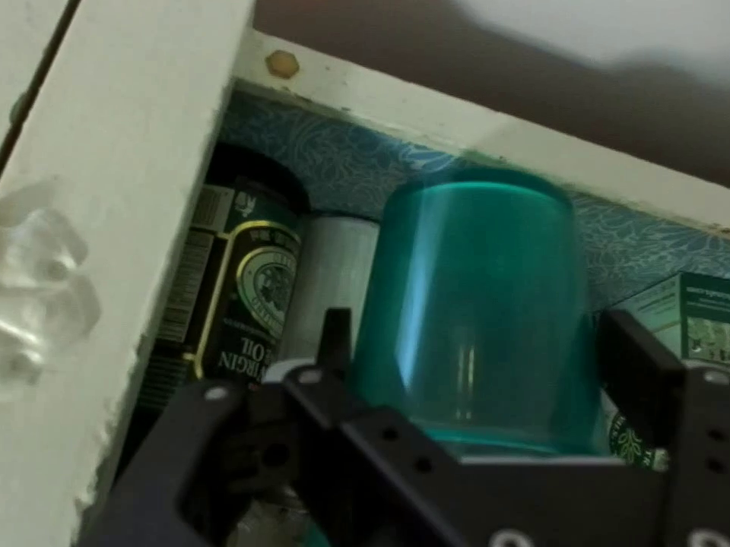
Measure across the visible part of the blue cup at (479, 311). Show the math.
True size: about 6.6 cm
Opposite edges: (363, 311), (588, 311)
Size in pixels = 588 - 363 = 225 px
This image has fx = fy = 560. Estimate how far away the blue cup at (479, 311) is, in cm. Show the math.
Distance from the camera = focal length * true size / size in pixels = 560 * 6.6 / 225 = 16.4 cm
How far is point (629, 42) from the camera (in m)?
0.272
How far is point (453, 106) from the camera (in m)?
0.213
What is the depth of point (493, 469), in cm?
9.4
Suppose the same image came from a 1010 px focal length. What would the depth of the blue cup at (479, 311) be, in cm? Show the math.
Distance from the camera = focal length * true size / size in pixels = 1010 * 6.6 / 225 = 29.6 cm
